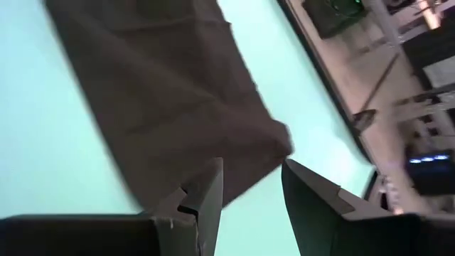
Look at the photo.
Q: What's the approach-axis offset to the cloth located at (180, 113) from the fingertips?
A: 16.0 centimetres
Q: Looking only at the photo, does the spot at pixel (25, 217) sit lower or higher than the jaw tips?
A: Lower
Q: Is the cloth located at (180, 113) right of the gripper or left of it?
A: Left
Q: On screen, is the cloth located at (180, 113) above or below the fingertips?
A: Above
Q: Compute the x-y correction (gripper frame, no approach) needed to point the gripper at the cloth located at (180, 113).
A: 6.6 centimetres to the left / 2.1 centimetres down
